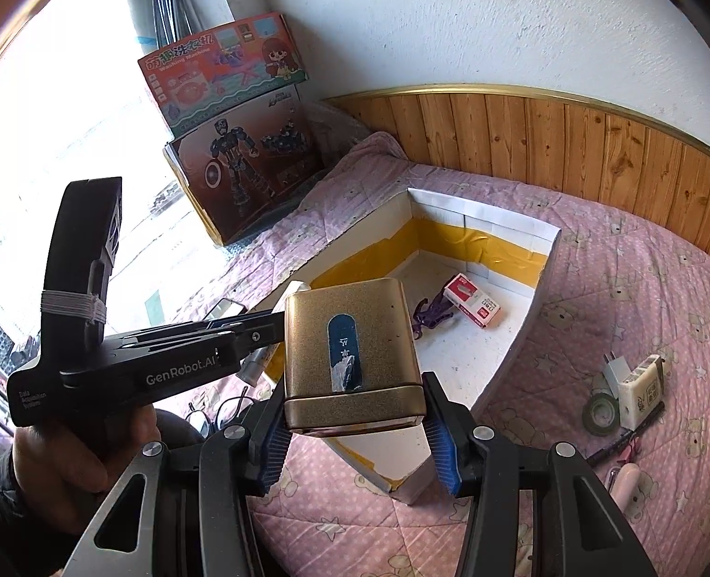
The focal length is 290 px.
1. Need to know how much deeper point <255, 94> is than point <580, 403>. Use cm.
around 44.1 centimeters
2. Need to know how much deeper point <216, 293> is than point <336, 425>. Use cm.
around 47.5 centimeters
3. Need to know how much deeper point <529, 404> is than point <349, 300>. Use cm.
around 14.5 centimeters
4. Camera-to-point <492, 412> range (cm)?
around 25.6 centimeters
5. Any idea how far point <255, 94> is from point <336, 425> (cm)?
around 88.7 centimeters
